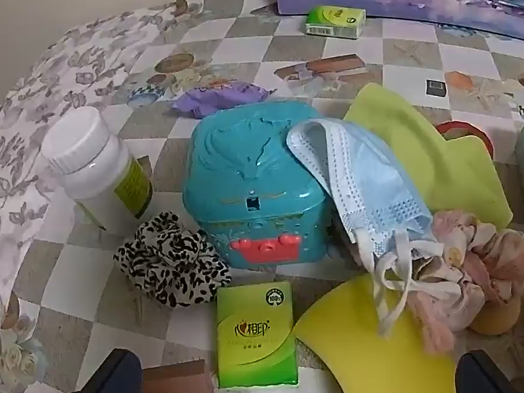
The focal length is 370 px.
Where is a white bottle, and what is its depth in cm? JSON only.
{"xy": [95, 168], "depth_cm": 22.4}
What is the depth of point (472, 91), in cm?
32.8
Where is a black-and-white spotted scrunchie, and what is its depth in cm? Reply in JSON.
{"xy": [172, 263], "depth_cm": 23.1}
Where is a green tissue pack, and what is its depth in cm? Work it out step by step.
Location: (256, 342)
Opposite edges: (217, 338), (291, 333)
Size in pixels = √((291 − 217)² + (338 − 333)²) = 74 px
True size ≈ 4.5 cm
Depth = focal length × true size ÷ size in pixels = 370 × 4.5 ÷ 74 = 22.5 cm
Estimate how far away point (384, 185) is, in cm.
18.8
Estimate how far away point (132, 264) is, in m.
0.247
